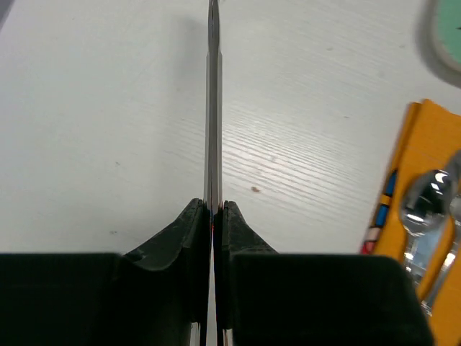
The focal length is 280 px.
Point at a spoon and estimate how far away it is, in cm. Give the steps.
Pixel: (425, 205)
Endpoints: (401, 205), (437, 228)
Apparent size = sqrt((437 - 401)^2 + (228 - 205)^2) = 43 px
Real size: about 3.2 cm
Distance = focal length * real size / apparent size = 280 * 3.2 / 43 = 20.8 cm
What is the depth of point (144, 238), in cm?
22.7
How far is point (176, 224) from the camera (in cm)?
10.8
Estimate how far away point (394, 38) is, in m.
0.251
